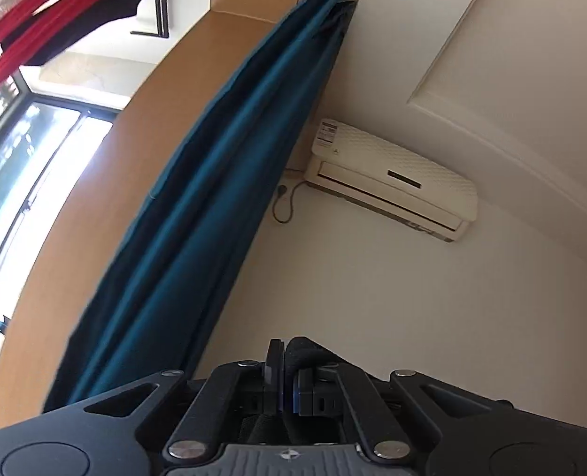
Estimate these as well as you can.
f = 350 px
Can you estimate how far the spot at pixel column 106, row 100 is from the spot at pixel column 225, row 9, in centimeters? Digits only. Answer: 97.8
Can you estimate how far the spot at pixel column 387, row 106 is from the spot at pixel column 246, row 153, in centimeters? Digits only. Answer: 90.2
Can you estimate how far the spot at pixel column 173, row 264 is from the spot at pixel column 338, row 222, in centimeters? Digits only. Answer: 87.2
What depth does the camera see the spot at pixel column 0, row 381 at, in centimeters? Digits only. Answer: 47.4
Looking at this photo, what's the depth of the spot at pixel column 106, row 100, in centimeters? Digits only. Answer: 154.8
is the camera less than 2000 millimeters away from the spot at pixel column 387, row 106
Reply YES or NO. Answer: YES
